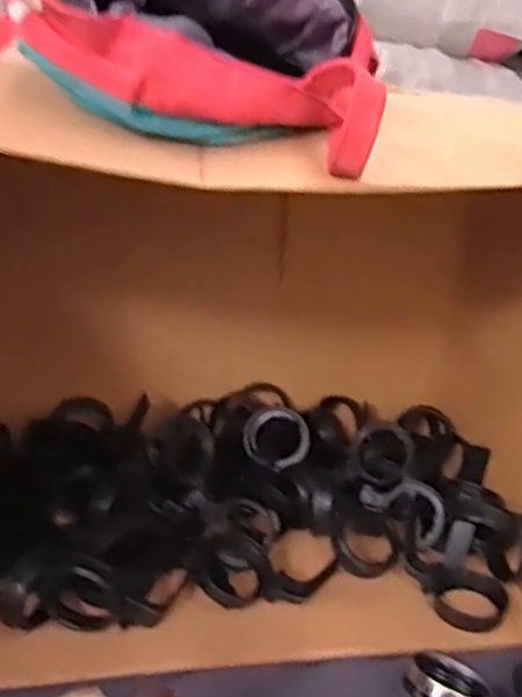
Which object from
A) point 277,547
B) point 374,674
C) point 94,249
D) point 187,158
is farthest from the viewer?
point 94,249

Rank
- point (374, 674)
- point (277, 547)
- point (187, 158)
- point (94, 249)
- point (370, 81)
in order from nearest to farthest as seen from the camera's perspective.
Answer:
point (370, 81) → point (187, 158) → point (374, 674) → point (277, 547) → point (94, 249)

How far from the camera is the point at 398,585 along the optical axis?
2.198 feet

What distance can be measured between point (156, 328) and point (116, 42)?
0.461 metres

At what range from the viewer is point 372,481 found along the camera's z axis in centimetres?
75.9

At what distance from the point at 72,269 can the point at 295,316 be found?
265mm

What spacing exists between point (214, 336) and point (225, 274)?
8.1 cm

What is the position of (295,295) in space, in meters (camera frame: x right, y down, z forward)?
(0.044, -0.064, 0.879)

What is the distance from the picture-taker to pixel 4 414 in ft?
2.668

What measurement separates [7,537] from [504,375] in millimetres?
529

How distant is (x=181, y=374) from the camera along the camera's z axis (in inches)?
35.10

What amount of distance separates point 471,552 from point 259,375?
1.128ft

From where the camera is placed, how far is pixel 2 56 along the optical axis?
1.643 ft

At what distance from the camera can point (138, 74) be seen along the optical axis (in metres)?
0.428

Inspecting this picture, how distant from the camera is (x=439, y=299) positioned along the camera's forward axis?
0.857m

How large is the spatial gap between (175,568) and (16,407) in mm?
278

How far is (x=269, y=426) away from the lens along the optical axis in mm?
804

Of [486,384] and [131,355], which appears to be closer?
[486,384]

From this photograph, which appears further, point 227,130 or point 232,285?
point 232,285

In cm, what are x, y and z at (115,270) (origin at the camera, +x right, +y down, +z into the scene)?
(-15.8, -8.4, 81.7)

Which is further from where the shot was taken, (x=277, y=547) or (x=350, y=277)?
(x=350, y=277)

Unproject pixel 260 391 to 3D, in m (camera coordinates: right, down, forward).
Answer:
(0.001, 0.055, 0.884)

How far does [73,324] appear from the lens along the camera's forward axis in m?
0.820
